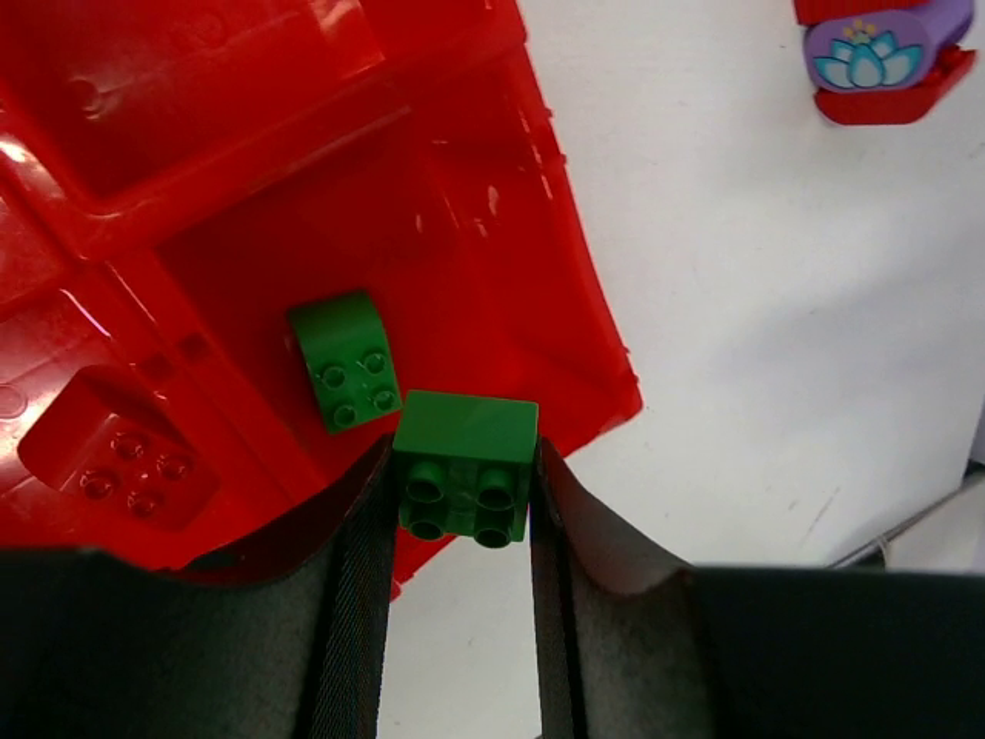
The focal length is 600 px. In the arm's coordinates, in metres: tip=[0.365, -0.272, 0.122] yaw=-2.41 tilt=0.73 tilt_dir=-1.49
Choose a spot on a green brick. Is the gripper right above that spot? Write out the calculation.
Green brick: pixel (340, 331)
Spot straight below the gripper: (466, 444)
Gap right in the picture ≈ -0.006 m
Gap up in the picture ≈ 0.010 m
Picture right, in the arm's axes = (cos(yaw), sin(yaw)) = (cos(-2.41), sin(-2.41)) = (-0.744, -0.668)
Picture up, in the arm's axes = (-sin(yaw), cos(yaw)) = (0.668, -0.744)
Move = gap right × picture right + gap up × picture up = -0.006 × (-0.744, -0.668) + 0.010 × (0.668, -0.744) = (0.011, -0.003) m
New position = tip + move = (0.365, -0.272) + (0.011, -0.003) = (0.376, -0.275) m
Length of the move = √(0.011² + (-0.003)²) = 0.011 m
Lined up (within 0.02 m)? 0.011 < 0.02, so yes
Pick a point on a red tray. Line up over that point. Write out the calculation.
Red tray: pixel (220, 162)
Spot straight below the gripper: (466, 444)
Gap right in the picture ≈ -0.046 m
Gap up in the picture ≈ 0.067 m
Picture right, in the arm's axes = (cos(yaw), sin(yaw)) = (cos(-2.41), sin(-2.41)) = (-0.744, -0.668)
Picture up, in the arm's axes = (-sin(yaw), cos(yaw)) = (0.668, -0.744)
Move = gap right × picture right + gap up × picture up = -0.046 × (-0.744, -0.668) + 0.067 × (0.668, -0.744) = (0.079, -0.019) m
New position = tip + move = (0.365, -0.272) + (0.079, -0.019) = (0.444, -0.291) m
Length of the move = √(0.079² + (-0.019)²) = 0.081 m
Lined up already (within 0.02 m)? 0.081 ≥ 0.02, so no
